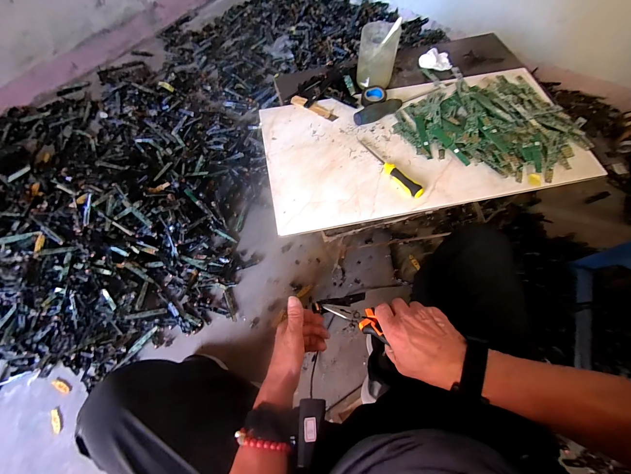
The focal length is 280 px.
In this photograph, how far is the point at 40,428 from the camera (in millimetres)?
711

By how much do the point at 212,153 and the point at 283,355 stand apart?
0.85 metres

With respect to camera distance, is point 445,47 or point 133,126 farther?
point 133,126

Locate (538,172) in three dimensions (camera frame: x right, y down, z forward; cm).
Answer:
(38.4, -11.2, 47.6)

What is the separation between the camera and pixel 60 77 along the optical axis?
3.582ft

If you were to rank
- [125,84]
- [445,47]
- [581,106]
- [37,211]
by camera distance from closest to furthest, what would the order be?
1. [445,47]
2. [37,211]
3. [581,106]
4. [125,84]

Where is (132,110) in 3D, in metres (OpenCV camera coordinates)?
(-0.720, -0.494, 1.083)

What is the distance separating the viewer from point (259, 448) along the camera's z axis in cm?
31.0

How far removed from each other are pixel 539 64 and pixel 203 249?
1.37 metres

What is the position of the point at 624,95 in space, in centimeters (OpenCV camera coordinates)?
(101.6, -46.3, 90.6)

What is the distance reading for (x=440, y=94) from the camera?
562mm

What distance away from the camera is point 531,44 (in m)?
0.97

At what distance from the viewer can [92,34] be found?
1.09m

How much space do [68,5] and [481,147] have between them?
144.2cm

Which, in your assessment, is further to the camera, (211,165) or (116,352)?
(211,165)

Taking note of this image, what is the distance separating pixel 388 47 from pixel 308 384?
0.79 metres

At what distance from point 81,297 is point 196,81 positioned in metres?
0.92

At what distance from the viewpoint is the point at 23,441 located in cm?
69.9

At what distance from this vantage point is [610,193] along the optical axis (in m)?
0.83

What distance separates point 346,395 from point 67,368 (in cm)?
75.6

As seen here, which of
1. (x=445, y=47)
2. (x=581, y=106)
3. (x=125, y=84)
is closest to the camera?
(x=445, y=47)

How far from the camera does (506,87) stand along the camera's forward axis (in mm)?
557

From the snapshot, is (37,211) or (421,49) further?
(37,211)
